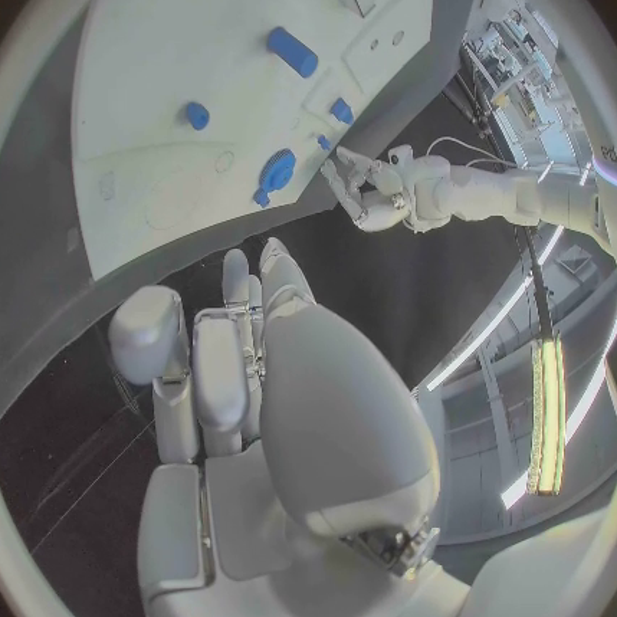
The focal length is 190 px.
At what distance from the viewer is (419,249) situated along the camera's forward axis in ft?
2.691

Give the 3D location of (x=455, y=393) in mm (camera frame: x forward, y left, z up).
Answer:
(2438, -2326, -1047)

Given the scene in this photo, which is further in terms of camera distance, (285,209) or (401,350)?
(401,350)

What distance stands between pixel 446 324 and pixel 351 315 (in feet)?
1.858

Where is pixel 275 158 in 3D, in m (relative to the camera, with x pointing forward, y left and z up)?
(0.234, 0.044, 0.163)

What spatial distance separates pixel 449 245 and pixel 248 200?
937 mm

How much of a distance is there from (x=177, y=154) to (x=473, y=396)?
352.3 centimetres

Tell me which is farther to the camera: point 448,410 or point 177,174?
point 448,410

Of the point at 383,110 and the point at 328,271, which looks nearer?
the point at 383,110

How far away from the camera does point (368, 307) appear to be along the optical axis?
0.970 m

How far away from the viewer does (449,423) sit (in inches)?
90.86

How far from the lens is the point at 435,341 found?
0.994 meters

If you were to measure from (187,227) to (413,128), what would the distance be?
766 millimetres

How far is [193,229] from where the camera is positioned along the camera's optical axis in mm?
221

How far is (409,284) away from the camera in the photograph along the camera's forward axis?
887mm

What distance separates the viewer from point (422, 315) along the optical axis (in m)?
0.941

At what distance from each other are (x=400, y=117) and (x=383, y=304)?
68.5cm

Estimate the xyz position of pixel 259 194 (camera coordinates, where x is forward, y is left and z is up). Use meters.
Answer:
(0.269, 0.073, 0.137)

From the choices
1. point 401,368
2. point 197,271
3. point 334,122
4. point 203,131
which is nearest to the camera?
point 203,131

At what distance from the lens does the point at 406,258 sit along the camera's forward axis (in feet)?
2.768

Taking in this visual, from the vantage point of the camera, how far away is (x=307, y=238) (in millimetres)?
879

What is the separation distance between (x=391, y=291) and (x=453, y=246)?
0.371 metres

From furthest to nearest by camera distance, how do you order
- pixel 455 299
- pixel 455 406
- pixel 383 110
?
1. pixel 455 406
2. pixel 455 299
3. pixel 383 110
